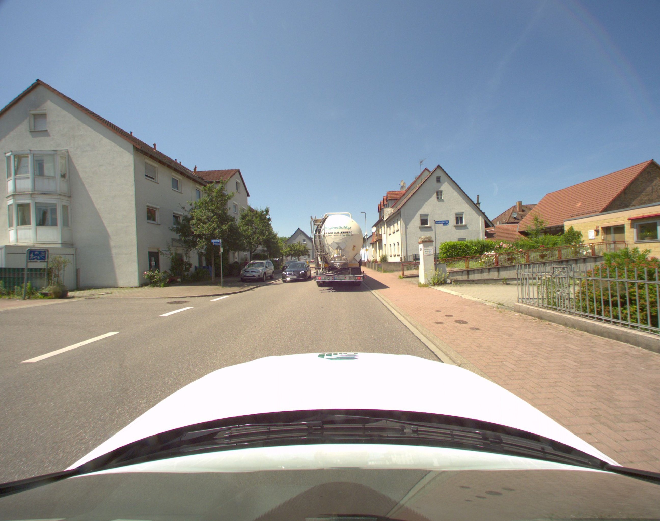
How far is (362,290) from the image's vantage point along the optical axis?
1202 centimetres

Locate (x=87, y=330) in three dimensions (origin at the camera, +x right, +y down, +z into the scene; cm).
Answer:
(-583, 166, 583)

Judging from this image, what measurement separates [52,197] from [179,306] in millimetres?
12486

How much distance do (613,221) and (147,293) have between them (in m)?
29.1

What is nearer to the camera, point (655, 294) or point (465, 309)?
point (655, 294)

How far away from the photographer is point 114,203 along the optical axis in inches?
571

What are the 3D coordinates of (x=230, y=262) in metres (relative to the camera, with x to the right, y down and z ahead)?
(-10.72, 0.39, 25.39)

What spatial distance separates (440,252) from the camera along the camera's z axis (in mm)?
23359

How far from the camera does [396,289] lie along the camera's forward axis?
39.2 feet

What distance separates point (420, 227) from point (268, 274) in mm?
17366

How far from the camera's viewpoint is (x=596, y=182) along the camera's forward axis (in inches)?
1080

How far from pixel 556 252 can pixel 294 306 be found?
20016 millimetres

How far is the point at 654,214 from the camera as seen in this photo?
14.5m

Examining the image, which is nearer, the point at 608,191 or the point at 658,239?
the point at 658,239

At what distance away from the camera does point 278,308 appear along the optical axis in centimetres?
780

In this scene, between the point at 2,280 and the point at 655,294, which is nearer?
the point at 655,294

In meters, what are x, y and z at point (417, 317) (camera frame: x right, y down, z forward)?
(2.05, 1.42, 6.07)

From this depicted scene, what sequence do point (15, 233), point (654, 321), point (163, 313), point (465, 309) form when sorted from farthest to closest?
point (15, 233), point (163, 313), point (465, 309), point (654, 321)

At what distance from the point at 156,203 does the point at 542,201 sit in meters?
45.1

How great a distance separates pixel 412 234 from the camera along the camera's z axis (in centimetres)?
2763

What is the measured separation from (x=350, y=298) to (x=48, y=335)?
320 inches

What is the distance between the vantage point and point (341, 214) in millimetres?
13020

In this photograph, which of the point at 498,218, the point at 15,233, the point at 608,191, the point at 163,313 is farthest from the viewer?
the point at 498,218
